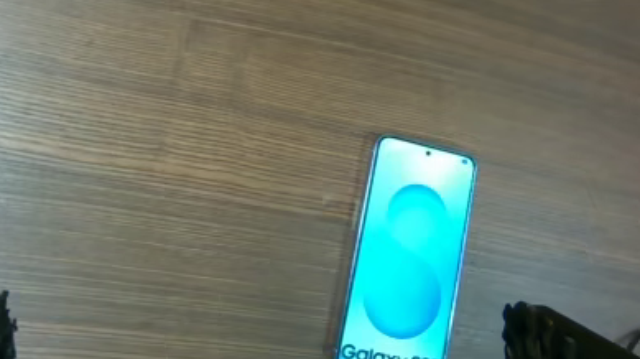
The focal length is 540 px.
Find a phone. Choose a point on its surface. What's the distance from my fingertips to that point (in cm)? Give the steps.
Where the fingertips would meet: pixel (265, 328), depth: about 9.5 cm
Phone: pixel (395, 326), depth: about 32.3 cm
Forward = object depth - fingertip depth = 32.3 - 9.5 = 22.8 cm
Right of the fingertips: about 7.7 cm
Down from the fingertips: about 8.0 cm
Total distance = sqrt(forward^2 + right^2 + down^2) = sqrt(22.8^2 + 7.7^2 + 8.0^2) = 25.4 cm
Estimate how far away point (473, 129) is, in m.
0.359
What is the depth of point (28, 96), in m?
0.299
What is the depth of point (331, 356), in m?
0.321
